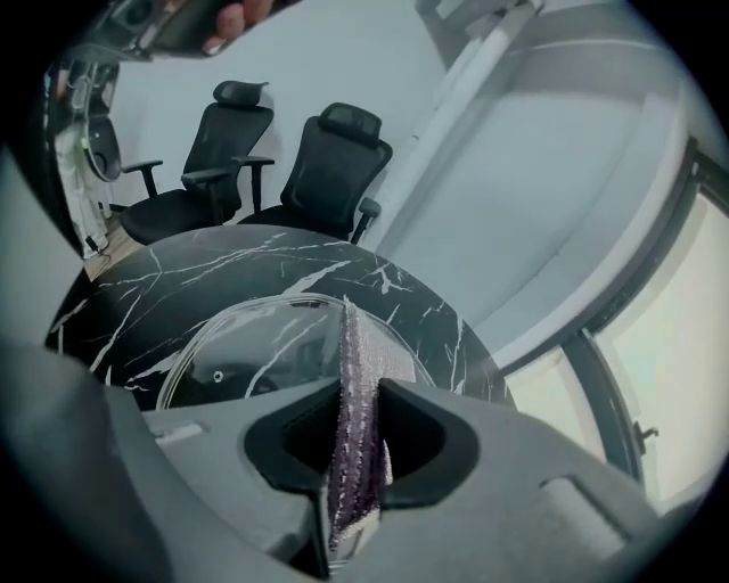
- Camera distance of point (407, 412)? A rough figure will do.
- 0.07 meters
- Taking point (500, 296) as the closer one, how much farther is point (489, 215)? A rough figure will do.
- 0.07 meters
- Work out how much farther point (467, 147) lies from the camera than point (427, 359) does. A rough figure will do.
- 0.31 meters
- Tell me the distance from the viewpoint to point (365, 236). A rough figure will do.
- 0.81 meters
